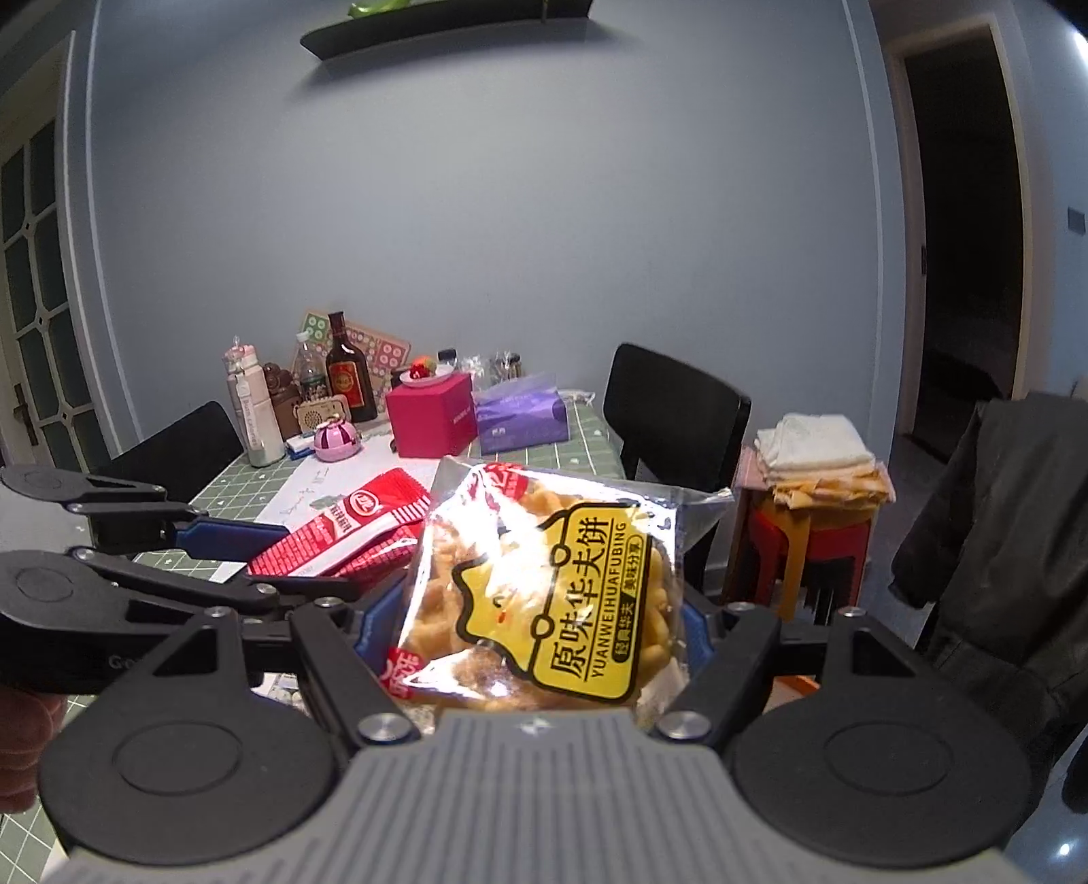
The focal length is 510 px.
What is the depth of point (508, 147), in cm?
91.2
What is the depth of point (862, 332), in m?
1.08
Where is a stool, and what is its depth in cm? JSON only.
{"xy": [802, 535], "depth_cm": 88.1}
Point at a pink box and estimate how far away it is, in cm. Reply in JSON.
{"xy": [432, 419], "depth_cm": 82.3}
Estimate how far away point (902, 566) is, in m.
0.63
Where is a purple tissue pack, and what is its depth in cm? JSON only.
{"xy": [523, 413], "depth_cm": 82.4}
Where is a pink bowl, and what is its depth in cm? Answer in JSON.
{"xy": [334, 437], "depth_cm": 88.5}
